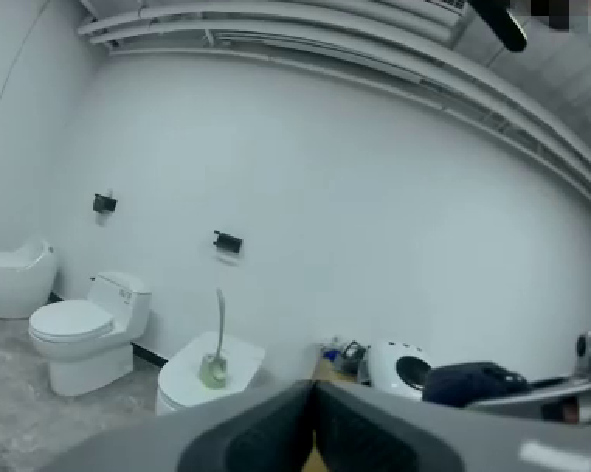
- Of the two, point <199, 168> and point <433, 277>, which one is farther back?
= point <199, 168>
- For this image, is point <349, 145> less than 1 m away from the camera?
= No
- If you stretched a string from point <349, 145> straight to point <238, 233>, how long would it be? Measure in metres. Just the number.
= 1.02
- In this picture, how far from the camera is point <238, 233>? Measure in metres. Just the number.
= 1.60
- How far away does point <490, 280> sit from the point where this was shot? Measure in metres. Just the number.
= 1.42
- Distance of point <387, 111> from the lens? Measure in metres. Just the number.
= 1.67
- What is the distance between the camera and point <151, 236>? Measure in metres. Just the number.
= 1.65
